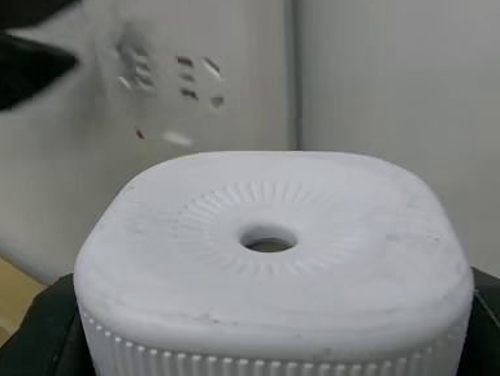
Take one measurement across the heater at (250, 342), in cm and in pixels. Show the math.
Actual span ≈ 5.0 cm
Edges: (87, 342), (464, 342)
Apparent span = 464 - 87 = 377 px
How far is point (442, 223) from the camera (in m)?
0.077
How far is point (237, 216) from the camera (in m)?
0.083
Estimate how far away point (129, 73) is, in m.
0.238
